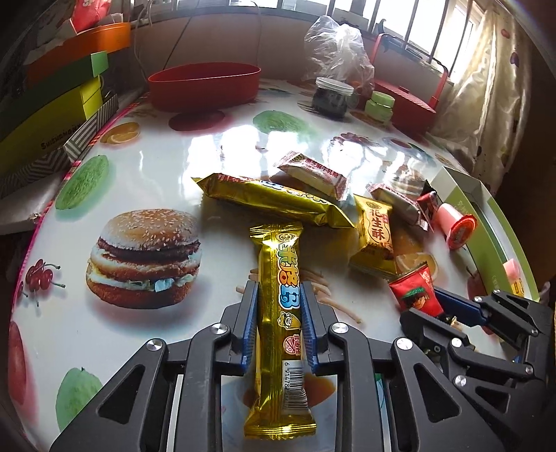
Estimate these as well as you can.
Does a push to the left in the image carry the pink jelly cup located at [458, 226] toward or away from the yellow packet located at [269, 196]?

toward

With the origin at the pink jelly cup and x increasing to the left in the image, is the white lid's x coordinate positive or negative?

positive

